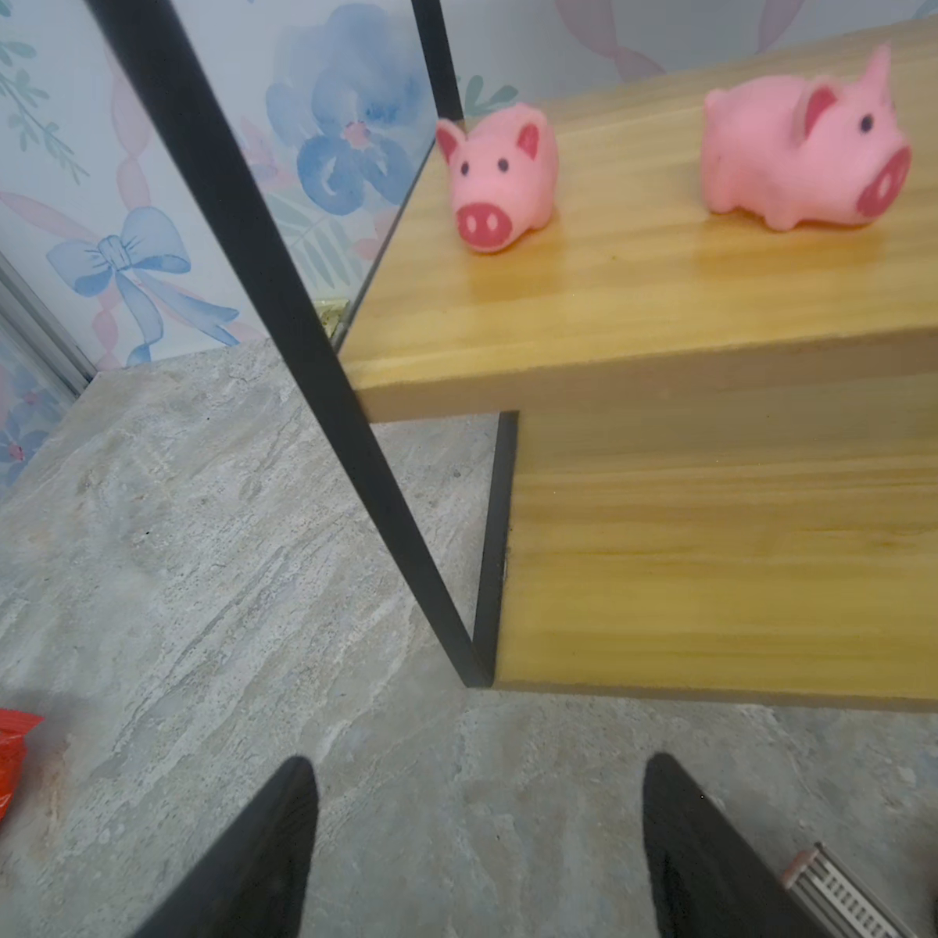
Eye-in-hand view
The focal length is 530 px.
**how far forward must the claw go to be level with the small pink pig seen at (806, 151)
A) 1.3 in
B) 2.9 in**
B) 2.9 in

**up or down in the cam view to aim at the small pink pig seen at (806, 151)
A) down
B) up**
B) up

**The small pink pig seen at (806, 151) sideways from the fingers: how far?
A) right by 2.9 in
B) left by 2.9 in**
A) right by 2.9 in

